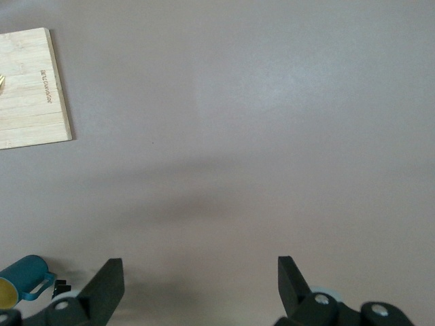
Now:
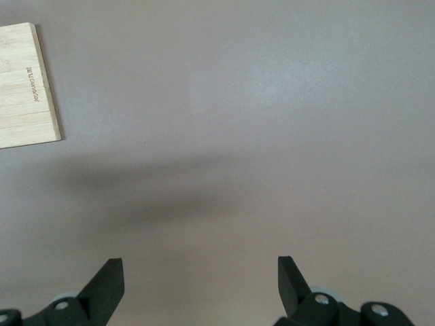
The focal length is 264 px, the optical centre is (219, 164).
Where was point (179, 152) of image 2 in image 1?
[185, 152]
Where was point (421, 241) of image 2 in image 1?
[418, 239]
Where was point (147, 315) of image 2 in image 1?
[153, 310]
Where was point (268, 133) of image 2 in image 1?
[272, 134]
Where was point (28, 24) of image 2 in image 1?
[43, 29]
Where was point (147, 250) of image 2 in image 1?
[153, 247]
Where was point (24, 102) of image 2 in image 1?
[38, 104]
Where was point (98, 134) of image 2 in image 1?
[107, 134]
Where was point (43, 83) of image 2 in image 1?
[56, 85]
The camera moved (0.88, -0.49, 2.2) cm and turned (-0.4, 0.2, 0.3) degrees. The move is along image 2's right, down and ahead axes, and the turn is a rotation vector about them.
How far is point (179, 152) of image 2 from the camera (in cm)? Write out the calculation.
Same point in image 1: (185, 152)
Lens distortion: small
Without the rotation = (185, 152) rotated by (0.4, -0.2, -0.3) degrees = (184, 150)
Parallax in x = 184 - 179 = 5 px, too small to triangulate
Depth ~ 56.0 cm
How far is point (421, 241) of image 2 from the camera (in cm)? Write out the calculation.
Same point in image 1: (418, 239)
Lens distortion: small
Without the rotation = (418, 239) rotated by (0.4, -0.2, -0.3) degrees = (417, 236)
Parallax in y = 236 - 241 = -5 px, too small to triangulate
Depth ~ 55.4 cm
